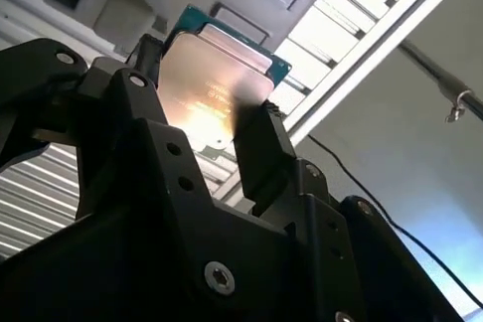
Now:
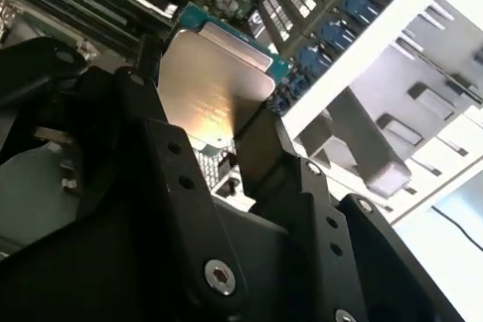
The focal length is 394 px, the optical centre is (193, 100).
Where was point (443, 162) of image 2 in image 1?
[308, 75]
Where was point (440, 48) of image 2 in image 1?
out of view
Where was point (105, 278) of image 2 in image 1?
on the gripper
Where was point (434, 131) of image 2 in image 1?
[284, 28]
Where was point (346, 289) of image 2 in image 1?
on the gripper
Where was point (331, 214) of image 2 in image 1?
on the gripper
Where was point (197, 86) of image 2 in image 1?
moved
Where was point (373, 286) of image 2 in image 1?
on the gripper
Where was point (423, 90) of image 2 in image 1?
out of view
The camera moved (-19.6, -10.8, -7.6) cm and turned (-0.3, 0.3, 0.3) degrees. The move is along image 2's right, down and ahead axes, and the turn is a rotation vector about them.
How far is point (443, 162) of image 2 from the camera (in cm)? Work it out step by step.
In image 1: (308, 75)
Lens distortion: small
Corrected for the turn = (308, 75) rotated by (0.3, -0.3, -0.3) degrees = (306, 72)
Shift in x = 306 - 443 = -137 px
Pixels from centre = 306 - 193 = 113 px
Depth = (focal length · move right - pixels from centre · move ahead) / shift = (394 · (-19.6) - 113 · (-7.6)) / (-137) = (-7722.4 - (-858.8)) / (-137) = -6863.6 / (-137) = 50.1 cm
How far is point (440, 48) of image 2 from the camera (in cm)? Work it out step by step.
In image 1: out of view, so can't triangulate
Depth ≈ 39.8 cm
